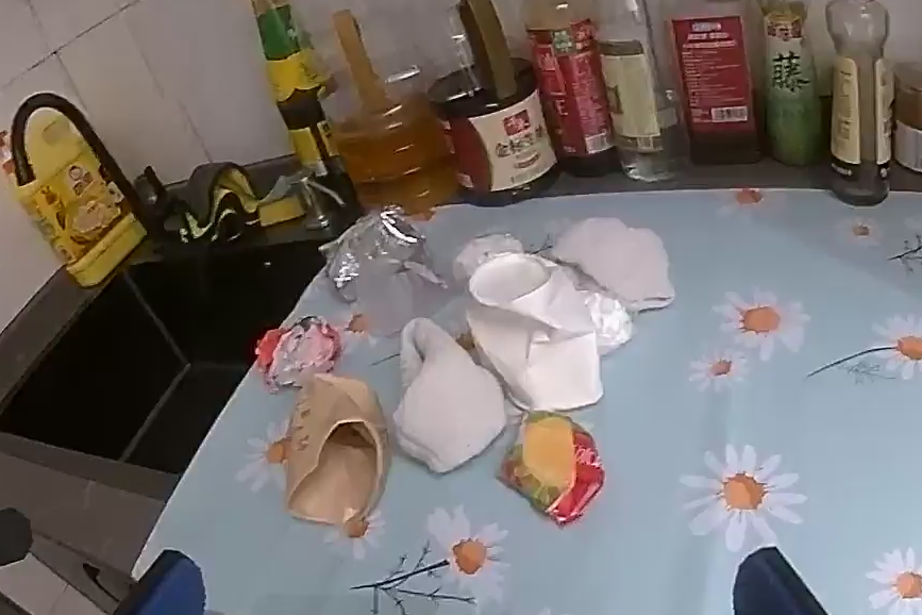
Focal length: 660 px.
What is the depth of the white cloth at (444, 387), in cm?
39.0
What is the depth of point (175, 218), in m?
0.816
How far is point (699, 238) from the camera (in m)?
0.481
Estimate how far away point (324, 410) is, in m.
0.385
